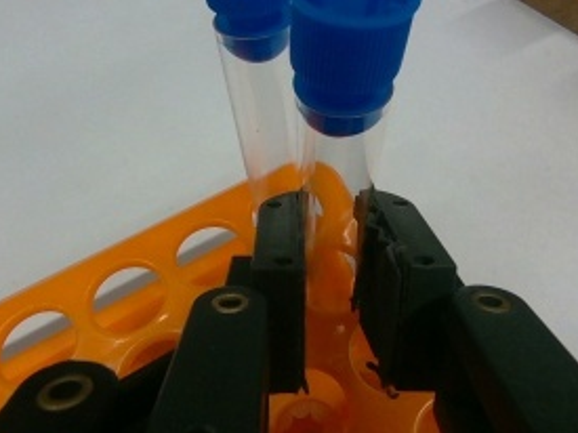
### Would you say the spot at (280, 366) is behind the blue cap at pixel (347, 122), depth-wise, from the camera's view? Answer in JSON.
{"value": true}

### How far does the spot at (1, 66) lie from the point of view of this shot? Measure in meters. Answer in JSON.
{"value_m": 0.24}

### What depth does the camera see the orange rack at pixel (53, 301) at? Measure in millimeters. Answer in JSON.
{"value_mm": 111}

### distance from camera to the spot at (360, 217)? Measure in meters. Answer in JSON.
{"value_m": 0.08}

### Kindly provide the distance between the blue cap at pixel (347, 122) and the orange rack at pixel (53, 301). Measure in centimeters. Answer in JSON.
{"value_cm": 9}

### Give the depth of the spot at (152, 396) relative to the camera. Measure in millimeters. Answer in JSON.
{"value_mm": 68}

